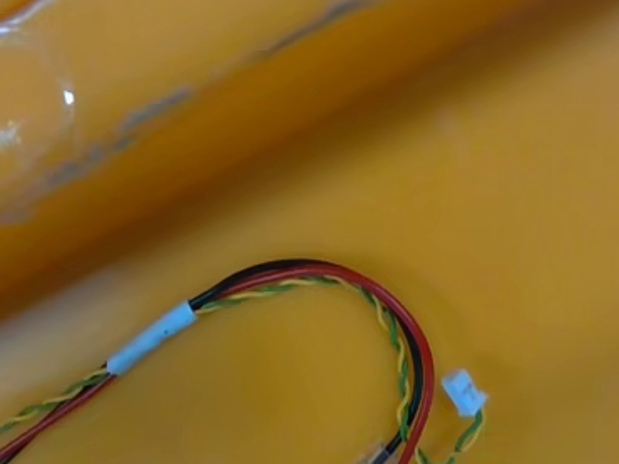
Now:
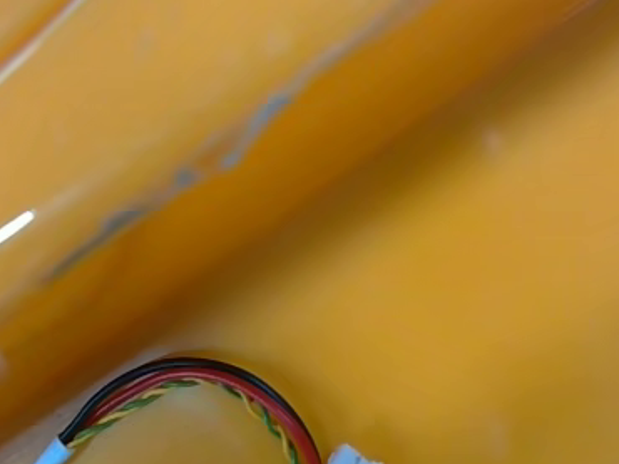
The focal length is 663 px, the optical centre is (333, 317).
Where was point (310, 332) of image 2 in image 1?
[370, 191]
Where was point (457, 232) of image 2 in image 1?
[518, 111]
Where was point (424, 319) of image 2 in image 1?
[476, 189]
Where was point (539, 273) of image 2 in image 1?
[584, 159]
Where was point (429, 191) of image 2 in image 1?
[499, 70]
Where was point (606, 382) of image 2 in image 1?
out of view
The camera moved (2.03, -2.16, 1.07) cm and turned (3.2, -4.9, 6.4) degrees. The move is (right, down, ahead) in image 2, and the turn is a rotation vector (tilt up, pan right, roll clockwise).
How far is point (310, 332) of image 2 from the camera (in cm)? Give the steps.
Match in image 1: (370, 191)
Lens distortion: small
Without the rotation = (370, 191) rotated by (-3.2, 4.9, -6.4) degrees = (414, 222)
Shift in y = 222 - 332 = -110 px
Pixels from centre = 222 - 317 = -95 px
Depth = (focal length * move down - pixels from centre * move ahead) / shift = (663 * (-2.16) - (-95) * 1.07) / (-110) = (-1432.08 - (-101.65)) / (-110) = -1330.43 / (-110) = 12.1 cm
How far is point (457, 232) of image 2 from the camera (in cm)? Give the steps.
Match in image 1: (518, 111)
Lens distortion: small
Without the rotation = (518, 111) rotated by (-3.2, 4.9, -6.4) degrees = (554, 123)
Shift in y = 123 - 232 = -109 px
Pixels from centre = 123 - 317 = -194 px
Depth = (focal length * move down - pixels from centre * move ahead) / shift = (663 * (-2.16) - (-194) * 1.07) / (-109) = (-1432.08 - (-207.58)) / (-109) = -1224.5 / (-109) = 11.2 cm
